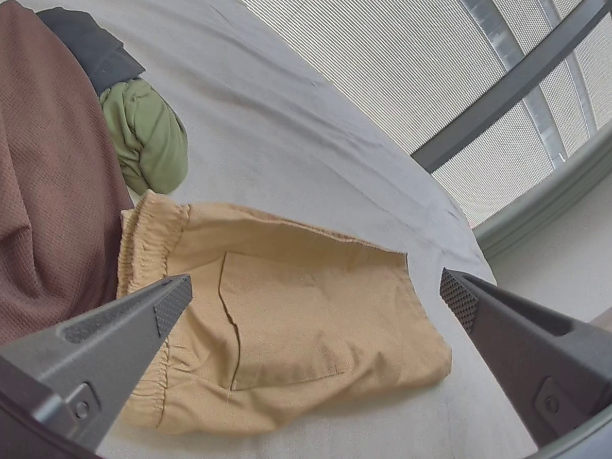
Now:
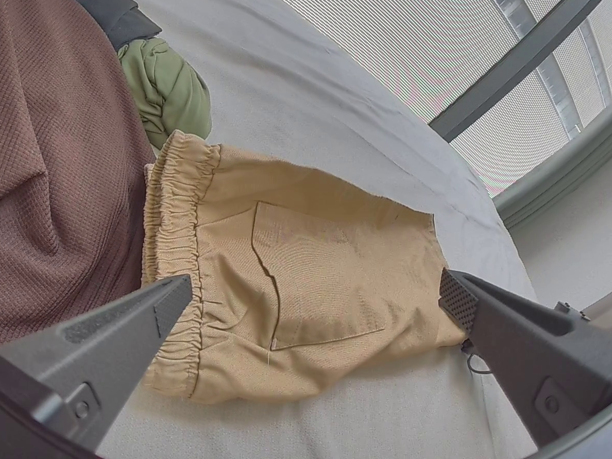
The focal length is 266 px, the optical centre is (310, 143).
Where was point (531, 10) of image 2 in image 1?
[518, 41]
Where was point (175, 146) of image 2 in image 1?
[147, 206]
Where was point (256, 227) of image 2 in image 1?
[223, 275]
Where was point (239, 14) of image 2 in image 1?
[226, 46]
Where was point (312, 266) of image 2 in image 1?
[277, 312]
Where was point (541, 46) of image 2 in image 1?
[528, 78]
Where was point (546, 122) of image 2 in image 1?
[530, 151]
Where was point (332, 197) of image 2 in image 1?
[299, 245]
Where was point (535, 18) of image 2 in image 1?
[522, 50]
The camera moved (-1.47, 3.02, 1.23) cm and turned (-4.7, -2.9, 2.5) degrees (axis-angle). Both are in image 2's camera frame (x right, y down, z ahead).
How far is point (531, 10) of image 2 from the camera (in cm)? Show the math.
In image 1: (518, 41)
Lens distortion: too large to triangulate
Depth ~ 105.8 cm
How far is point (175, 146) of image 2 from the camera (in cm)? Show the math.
In image 1: (147, 206)
Lens distortion: too large to triangulate
Depth ~ 14.7 cm
